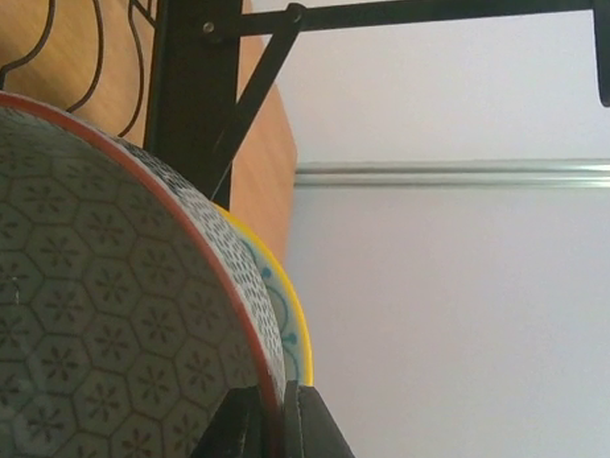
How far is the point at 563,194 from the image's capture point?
2.346 ft

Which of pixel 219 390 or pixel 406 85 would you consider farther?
pixel 406 85

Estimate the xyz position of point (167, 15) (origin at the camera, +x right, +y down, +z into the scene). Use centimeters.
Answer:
(-7.4, -11.4, 27.2)

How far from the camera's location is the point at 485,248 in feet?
2.288

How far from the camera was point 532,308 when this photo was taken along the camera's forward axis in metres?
0.655

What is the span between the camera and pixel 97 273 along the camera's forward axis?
0.132 meters

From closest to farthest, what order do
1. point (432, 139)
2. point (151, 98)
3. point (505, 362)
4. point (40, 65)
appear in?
point (40, 65) < point (151, 98) < point (505, 362) < point (432, 139)

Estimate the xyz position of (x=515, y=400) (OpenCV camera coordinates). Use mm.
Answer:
(242, 198, 610)

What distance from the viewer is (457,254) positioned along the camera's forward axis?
69.9cm

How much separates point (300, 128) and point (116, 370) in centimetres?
58.6

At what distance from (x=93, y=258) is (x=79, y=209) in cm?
1.4

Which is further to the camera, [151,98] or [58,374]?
[151,98]

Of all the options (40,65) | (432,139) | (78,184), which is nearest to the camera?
(78,184)

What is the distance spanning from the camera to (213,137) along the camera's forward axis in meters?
0.257

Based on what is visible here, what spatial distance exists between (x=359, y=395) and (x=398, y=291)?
14.3 cm

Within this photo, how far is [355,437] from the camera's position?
61.5 centimetres

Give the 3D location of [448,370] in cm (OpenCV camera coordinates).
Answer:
(17.2, 17.0, 63.5)

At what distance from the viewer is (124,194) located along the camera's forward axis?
0.120 meters

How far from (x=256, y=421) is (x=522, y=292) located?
0.651m

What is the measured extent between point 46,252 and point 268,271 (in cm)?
6.3

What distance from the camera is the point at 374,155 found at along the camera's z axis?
732 mm

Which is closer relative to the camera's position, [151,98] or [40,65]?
[40,65]

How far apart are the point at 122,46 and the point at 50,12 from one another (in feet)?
0.170
